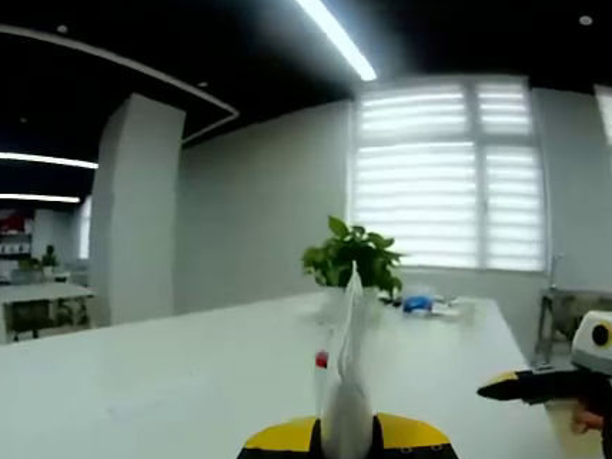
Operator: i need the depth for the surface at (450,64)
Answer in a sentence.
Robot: The range from the camera to the surface at (450,64) is 2.31 m.
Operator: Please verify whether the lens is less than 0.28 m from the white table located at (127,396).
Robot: No.
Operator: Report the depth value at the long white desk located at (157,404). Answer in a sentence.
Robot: As far as I can tell, the long white desk located at (157,404) is 0.38 m from the camera.
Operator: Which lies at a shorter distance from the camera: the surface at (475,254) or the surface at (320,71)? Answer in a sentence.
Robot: Of the two, the surface at (475,254) and the surface at (320,71), the one nearest the camera is the surface at (475,254).
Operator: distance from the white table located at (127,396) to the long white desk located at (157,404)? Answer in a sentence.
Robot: The segment joining the white table located at (127,396) and the long white desk located at (157,404) has a length of 0.07 m.
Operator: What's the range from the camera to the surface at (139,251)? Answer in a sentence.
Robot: In this image, the depth of the surface at (139,251) is roughly 2.44 m.
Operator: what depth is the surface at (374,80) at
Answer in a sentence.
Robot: From the viewpoint of this photo, the surface at (374,80) is 2.67 m away.
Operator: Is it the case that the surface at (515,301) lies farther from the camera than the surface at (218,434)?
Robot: Yes.
